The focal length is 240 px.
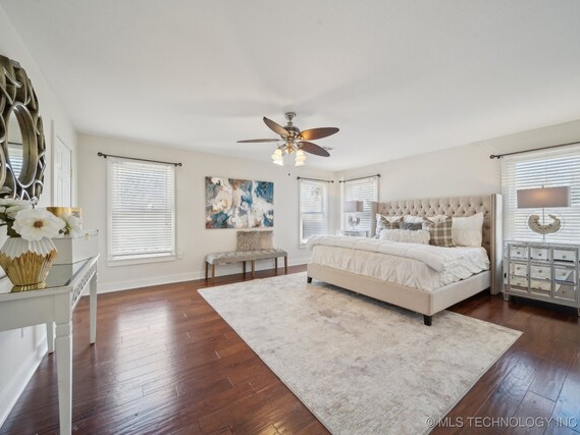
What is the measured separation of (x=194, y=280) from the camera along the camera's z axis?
4.47 metres

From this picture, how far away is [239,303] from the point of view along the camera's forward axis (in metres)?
3.31

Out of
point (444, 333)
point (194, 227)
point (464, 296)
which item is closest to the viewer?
point (444, 333)

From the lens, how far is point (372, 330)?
2.53 meters

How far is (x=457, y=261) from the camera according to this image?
3.09 m

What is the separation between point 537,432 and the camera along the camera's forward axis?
1395 mm

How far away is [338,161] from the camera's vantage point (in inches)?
217

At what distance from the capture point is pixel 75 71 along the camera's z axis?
209 cm

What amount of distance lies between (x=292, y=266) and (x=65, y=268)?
4.66 m

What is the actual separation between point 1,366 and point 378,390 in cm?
239

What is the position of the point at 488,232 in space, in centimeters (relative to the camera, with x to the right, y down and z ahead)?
(314, 24, 387)

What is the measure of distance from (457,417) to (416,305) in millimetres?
1315

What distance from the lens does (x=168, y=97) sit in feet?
8.36

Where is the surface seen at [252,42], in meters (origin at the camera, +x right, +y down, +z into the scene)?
(-0.28, -1.29, 1.75)

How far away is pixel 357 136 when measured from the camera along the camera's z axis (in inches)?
150

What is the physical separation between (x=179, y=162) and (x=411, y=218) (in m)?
4.38

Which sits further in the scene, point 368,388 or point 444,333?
point 444,333

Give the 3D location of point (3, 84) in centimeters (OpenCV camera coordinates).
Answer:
(-166, -77, 135)

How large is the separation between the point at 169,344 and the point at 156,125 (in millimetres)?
2842

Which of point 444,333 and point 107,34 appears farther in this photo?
point 444,333

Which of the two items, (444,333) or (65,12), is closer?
(65,12)

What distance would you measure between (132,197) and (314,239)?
320 centimetres

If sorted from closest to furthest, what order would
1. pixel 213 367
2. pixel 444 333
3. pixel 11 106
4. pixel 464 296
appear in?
pixel 11 106
pixel 213 367
pixel 444 333
pixel 464 296
